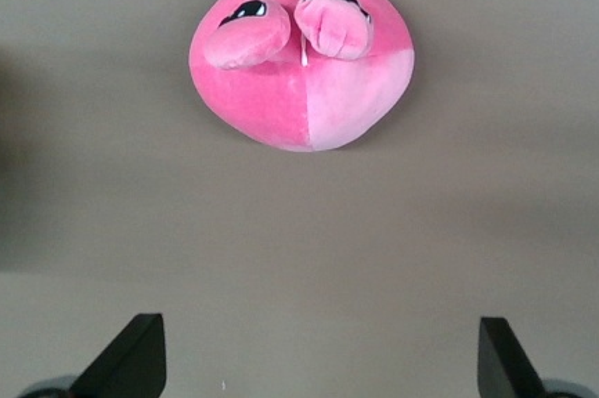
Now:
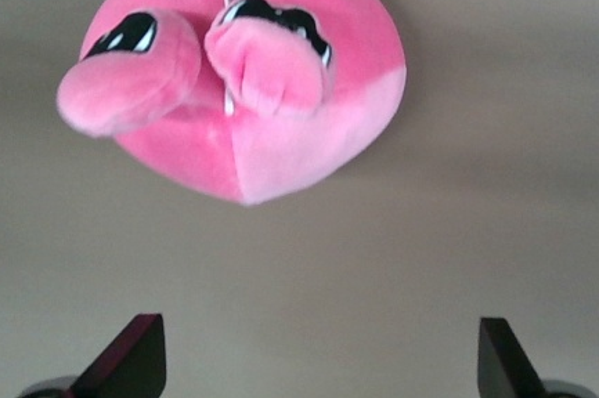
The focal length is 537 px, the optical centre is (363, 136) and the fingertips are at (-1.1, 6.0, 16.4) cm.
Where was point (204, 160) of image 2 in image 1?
[283, 103]
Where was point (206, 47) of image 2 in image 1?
[295, 16]
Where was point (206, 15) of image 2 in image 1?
[289, 4]
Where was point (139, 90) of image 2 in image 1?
[262, 34]
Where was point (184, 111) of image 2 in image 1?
[273, 66]
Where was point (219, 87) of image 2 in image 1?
[297, 48]
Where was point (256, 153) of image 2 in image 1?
[320, 96]
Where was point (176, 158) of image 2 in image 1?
[262, 105]
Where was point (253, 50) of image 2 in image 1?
[327, 11]
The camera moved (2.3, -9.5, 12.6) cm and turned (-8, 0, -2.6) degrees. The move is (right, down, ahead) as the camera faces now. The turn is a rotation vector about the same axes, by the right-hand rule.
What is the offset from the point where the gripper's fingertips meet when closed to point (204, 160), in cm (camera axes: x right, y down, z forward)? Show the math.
Match in image 1: (283, 103)
Lens distortion: small
With the camera's turn undone = (283, 103) rotated by (8, 0, 2.6) degrees = (285, 23)
Disparity in y = 23 - 160 = -137 px
Pixels from centre = 23 - 136 = -113 px
Depth = (focal length × move down - pixels from centre × move ahead) / disparity = (537 × (-9.5) - (-113) × 12.6) / (-137) = (-5101.5 - (-1423.8)) / (-137) = -3677.7 / (-137) = 26.8 cm
Right of the camera = (x - centre x) × depth / focal length = (204 - 363) × 26.8 / 537 = -7.9 cm
Down from the camera = (y - centre y) × depth / focal length = (160 - 136) × 26.8 / 537 = 1.2 cm
Offset = (right, down, depth) - fingertips = (-7.9, 1.2, 26.8) - (-1.1, 6.0, 16.4) = (-6.8, -4.8, 10.4) cm
If I closed now, would that point be between the fingertips? no
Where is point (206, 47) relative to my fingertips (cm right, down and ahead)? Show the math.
Match in image 1: (295, 16)
Lens distortion: small
With the camera's turn undone = (295, 16) rotated by (8, 0, 2.6) degrees = (300, -69)
Disparity in y = -69 - 47 = -116 px
Pixels from centre = -69 - 136 = -205 px
Depth = (focal length × move down - pixels from centre × move ahead) / disparity = (537 × (-9.5) - (-205) × 12.6) / (-116) = (-5101.5 - (-2583)) / (-116) = -2518.5 / (-116) = 21.7 cm
Right of the camera = (x - centre x) × depth / focal length = (206 - 363) × 21.7 / 537 = -6.3 cm
Down from the camera = (y - centre y) × depth / focal length = (47 - 136) × 21.7 / 537 = -3.6 cm
Offset = (right, down, depth) - fingertips = (-6.3, -3.6, 21.7) - (-1.1, 6.0, 16.4) = (-5.2, -9.6, 5.3) cm
If I closed now, would that point be between the fingertips? no
